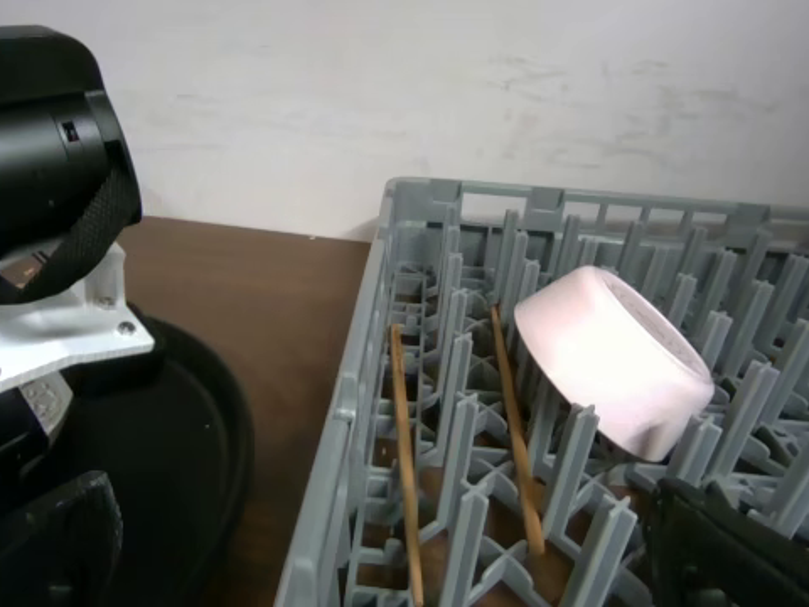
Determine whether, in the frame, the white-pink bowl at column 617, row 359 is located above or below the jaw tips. In the frame, the white-pink bowl at column 617, row 359 is above the jaw tips.
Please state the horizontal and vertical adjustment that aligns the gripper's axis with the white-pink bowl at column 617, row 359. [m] Go 0.122 m to the right and 0.071 m down.
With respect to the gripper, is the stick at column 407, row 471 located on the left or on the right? From what I can see, right.
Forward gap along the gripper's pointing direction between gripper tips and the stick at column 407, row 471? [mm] Around 162 mm to go.
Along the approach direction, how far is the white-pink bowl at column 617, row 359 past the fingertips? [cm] About 16.9 cm, forward only.
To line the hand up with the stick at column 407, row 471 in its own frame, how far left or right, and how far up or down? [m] Aligning the claw with the stick at column 407, row 471 in the tool frame takes 0.017 m to the right and 0.138 m down.
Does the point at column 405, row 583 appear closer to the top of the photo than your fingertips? No.
